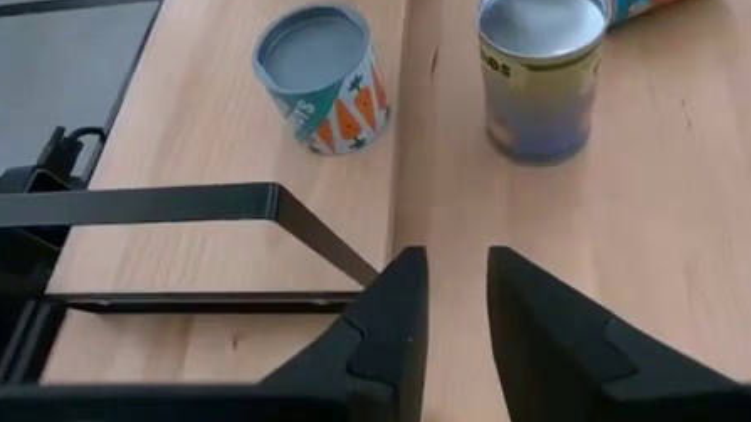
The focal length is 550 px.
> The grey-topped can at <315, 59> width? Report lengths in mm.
57 millimeters
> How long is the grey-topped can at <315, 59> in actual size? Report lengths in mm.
83 millimeters
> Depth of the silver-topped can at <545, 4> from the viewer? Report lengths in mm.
282 millimeters
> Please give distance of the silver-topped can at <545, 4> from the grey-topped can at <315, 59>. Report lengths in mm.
124 millimeters
